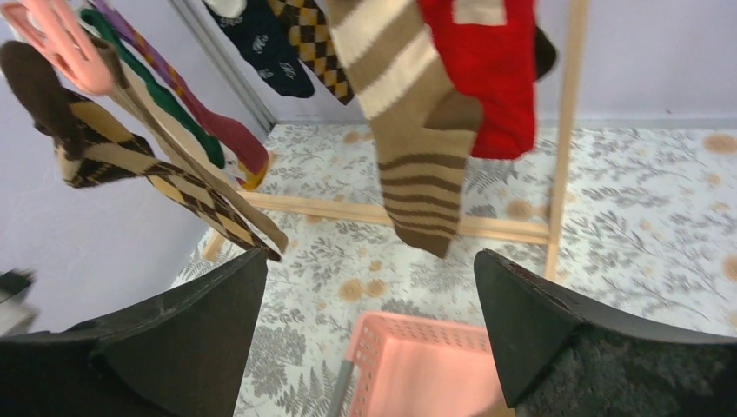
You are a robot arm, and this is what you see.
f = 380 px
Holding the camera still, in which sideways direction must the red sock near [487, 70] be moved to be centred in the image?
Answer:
left
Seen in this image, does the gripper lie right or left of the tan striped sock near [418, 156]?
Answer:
left
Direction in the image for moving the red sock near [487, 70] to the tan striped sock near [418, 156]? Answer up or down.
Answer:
down
